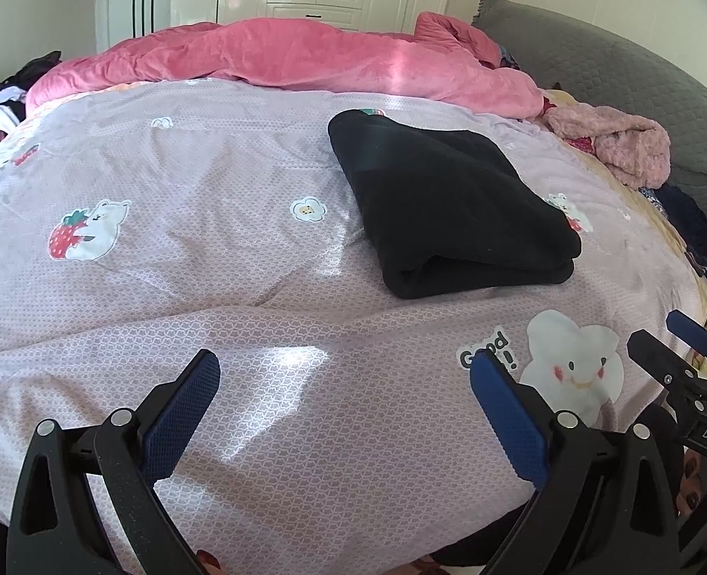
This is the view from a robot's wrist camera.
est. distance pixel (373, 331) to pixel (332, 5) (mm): 2814
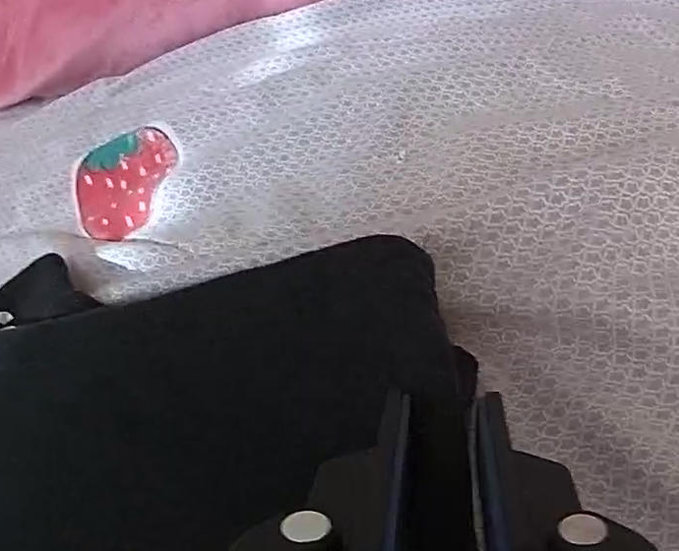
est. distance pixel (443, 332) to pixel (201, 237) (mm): 115
